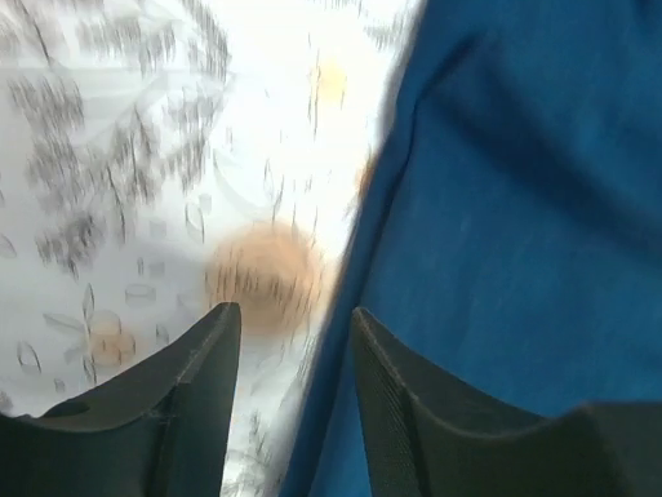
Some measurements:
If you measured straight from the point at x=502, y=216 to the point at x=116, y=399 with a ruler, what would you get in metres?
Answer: 0.15
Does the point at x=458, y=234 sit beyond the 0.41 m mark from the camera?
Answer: No.
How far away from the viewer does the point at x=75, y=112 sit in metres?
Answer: 0.14
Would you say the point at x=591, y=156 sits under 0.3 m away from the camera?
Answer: Yes.
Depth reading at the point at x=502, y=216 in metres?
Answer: 0.19
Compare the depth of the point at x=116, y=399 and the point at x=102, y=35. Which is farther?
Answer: point at x=102, y=35
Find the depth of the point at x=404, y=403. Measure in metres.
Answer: 0.08
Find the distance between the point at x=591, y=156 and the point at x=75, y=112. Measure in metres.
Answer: 0.18
